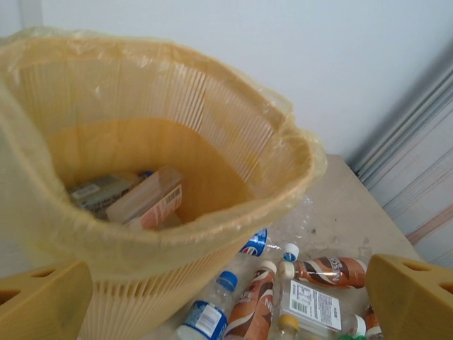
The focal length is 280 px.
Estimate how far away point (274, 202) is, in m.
0.20
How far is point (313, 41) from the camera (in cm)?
60.4
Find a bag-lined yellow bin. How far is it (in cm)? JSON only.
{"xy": [95, 105], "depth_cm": 32.1}
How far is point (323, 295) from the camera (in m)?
0.47
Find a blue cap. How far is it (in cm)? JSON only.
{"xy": [227, 280], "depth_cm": 43.3}
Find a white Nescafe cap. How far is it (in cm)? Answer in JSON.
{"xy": [270, 265], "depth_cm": 48.9}
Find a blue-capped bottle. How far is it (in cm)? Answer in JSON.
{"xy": [205, 322], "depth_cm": 35.9}
